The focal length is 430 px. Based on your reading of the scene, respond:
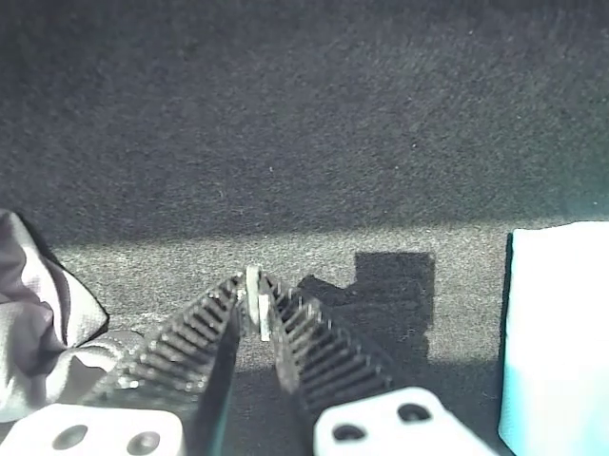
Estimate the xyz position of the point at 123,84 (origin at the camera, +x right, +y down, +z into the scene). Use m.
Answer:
(-0.067, -0.054, 0.171)

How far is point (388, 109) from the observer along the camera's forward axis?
0.175m

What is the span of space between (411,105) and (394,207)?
0.139 feet

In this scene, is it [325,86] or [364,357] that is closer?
[364,357]

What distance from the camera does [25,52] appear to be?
168 millimetres

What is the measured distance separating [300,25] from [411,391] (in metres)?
0.138

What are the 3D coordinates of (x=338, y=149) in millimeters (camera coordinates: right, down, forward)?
(18, -30, 179)

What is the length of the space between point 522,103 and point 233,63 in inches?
4.58

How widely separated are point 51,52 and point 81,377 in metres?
0.131

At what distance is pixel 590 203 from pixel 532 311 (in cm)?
5.3

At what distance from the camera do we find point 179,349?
0.097 m

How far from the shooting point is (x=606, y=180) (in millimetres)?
181

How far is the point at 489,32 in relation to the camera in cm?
16.7

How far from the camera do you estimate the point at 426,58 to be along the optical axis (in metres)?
0.170

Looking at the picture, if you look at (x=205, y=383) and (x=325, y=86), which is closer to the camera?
(x=205, y=383)

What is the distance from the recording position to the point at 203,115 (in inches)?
6.83

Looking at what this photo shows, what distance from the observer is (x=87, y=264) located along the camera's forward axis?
187 millimetres

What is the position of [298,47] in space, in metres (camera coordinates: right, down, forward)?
(0.002, -0.067, 0.168)

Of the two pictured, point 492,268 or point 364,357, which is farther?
point 492,268

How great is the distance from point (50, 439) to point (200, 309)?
48 mm

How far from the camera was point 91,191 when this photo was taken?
0.179 metres
